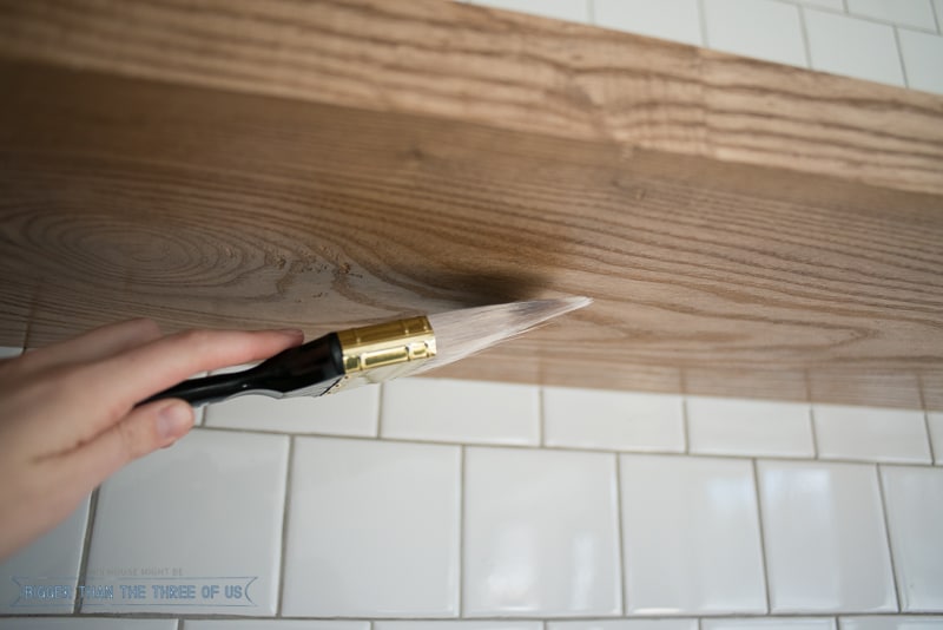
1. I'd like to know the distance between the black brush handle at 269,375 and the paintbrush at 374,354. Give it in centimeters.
about 4.2 cm
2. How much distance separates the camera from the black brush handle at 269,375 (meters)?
about 0.384 m
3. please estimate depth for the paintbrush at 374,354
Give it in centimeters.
about 38.4 cm
